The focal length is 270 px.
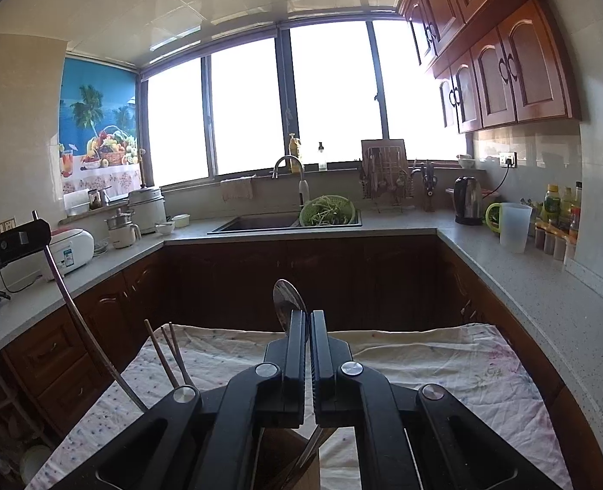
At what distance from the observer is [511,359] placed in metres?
0.350

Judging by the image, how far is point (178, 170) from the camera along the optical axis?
2.029m

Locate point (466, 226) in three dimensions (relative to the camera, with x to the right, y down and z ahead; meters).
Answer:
(0.762, -0.088, 1.058)

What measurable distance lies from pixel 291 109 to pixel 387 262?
1280mm

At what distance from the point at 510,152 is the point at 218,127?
6.685 feet

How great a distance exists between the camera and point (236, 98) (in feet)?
5.888

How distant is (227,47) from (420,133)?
63.97 inches

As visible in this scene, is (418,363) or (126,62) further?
(126,62)

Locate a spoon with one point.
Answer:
(287, 299)

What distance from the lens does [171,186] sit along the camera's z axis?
1.983 m

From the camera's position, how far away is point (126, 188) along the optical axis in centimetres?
179.4

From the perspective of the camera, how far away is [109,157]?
1577 mm

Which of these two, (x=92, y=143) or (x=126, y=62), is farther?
(x=126, y=62)

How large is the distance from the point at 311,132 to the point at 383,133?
0.512m

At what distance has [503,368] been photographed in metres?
0.336

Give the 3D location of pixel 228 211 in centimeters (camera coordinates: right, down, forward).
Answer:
(-51.5, -23.6, 182.8)

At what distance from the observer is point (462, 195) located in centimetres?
105.9

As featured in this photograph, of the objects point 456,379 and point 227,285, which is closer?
point 456,379
